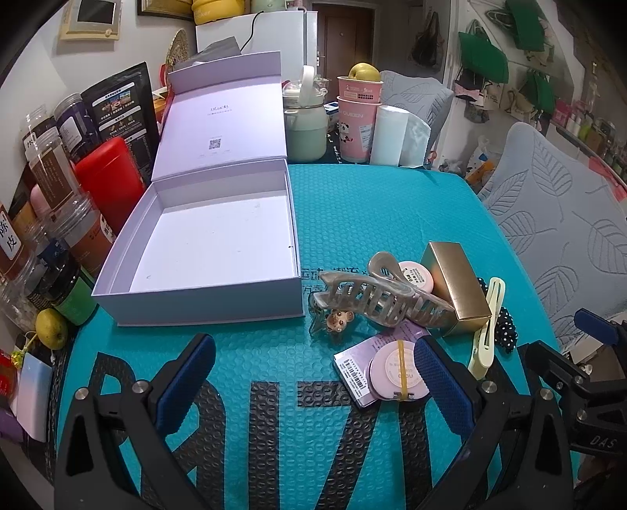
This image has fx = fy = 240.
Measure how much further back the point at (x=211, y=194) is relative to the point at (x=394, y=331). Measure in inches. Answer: 5.8 inches.
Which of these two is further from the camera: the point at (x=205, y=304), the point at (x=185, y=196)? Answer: The point at (x=185, y=196).
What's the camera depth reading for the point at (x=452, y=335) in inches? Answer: 8.0 inches.
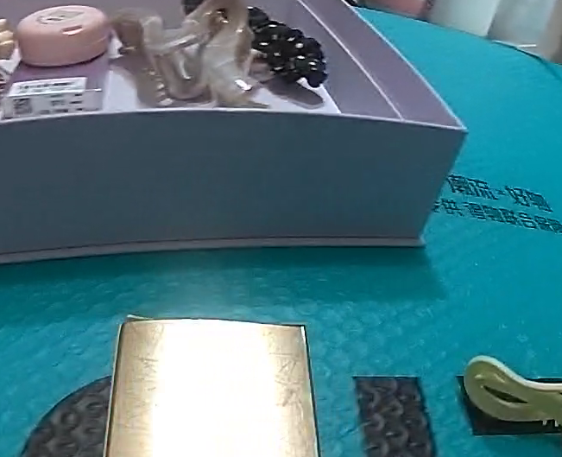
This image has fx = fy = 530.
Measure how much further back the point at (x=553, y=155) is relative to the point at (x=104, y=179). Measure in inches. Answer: 6.4 inches.
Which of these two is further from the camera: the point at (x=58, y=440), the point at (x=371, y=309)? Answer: The point at (x=371, y=309).
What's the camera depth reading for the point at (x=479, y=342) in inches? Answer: 7.4 inches.
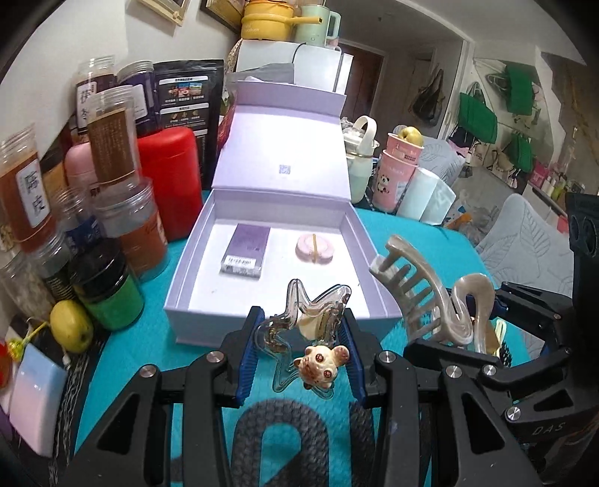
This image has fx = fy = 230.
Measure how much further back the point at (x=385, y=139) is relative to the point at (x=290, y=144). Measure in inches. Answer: 92.4 inches.
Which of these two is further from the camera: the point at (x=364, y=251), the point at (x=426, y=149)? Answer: The point at (x=426, y=149).
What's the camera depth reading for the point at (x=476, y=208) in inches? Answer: 63.9 inches.
